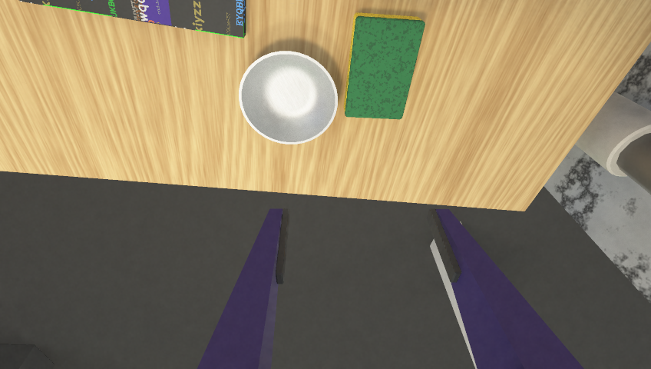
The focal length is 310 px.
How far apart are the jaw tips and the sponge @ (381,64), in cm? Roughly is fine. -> approx 26cm
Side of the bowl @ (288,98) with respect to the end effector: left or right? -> Left, as far as I can tell.
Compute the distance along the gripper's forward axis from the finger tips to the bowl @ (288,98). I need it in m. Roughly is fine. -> It's 0.27m.
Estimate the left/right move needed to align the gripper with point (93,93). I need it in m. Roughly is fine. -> Probably 0.29m to the left.
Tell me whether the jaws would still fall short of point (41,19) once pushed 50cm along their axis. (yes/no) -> no
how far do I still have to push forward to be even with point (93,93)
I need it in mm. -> Roughly 274mm.
